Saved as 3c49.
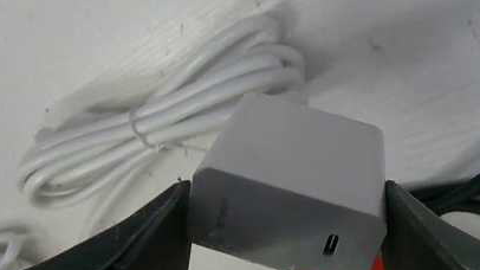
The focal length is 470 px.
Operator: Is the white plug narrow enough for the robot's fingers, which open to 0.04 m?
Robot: nope
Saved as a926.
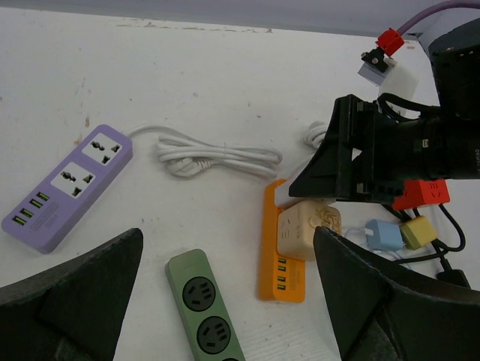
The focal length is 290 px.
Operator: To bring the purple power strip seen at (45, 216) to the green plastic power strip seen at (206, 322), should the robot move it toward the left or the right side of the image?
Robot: right
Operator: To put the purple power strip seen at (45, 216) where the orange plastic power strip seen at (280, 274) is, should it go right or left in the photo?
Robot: right
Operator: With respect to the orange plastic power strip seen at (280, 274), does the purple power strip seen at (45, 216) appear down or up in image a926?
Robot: up
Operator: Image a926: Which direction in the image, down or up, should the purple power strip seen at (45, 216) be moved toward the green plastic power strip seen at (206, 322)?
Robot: down
